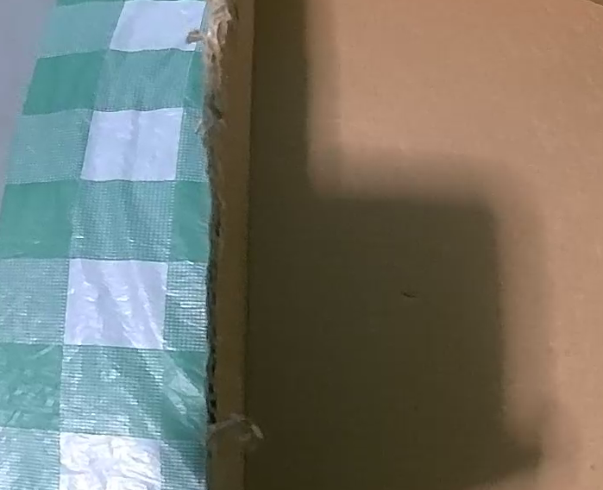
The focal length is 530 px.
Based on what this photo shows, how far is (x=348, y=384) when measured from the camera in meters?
0.163

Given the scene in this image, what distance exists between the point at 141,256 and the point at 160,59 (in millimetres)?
81

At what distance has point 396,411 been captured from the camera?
16.2cm

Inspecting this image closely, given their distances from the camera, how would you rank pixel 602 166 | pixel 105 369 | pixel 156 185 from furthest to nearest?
pixel 602 166 > pixel 156 185 > pixel 105 369

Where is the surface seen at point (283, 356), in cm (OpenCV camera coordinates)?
(-0.6, 3.5, 16.3)

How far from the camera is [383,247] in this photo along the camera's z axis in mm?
177

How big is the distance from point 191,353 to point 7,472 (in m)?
0.076

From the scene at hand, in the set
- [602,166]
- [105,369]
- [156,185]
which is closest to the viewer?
[105,369]

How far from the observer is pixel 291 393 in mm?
160

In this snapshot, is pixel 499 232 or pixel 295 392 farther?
pixel 499 232

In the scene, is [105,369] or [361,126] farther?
[361,126]

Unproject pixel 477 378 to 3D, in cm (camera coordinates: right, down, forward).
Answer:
(6.0, 4.3, 16.8)

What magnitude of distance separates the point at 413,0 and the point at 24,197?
177 mm

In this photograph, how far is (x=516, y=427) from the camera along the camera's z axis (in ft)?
0.540

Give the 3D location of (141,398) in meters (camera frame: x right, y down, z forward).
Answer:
(-0.051, 0.047, 0.156)

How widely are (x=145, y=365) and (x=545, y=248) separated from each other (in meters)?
0.149

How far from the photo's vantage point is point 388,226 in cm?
18.0

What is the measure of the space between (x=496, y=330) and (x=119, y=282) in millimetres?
128

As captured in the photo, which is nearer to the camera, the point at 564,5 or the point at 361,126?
the point at 361,126

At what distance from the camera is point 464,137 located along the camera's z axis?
0.638ft

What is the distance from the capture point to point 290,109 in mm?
189

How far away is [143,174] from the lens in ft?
0.586
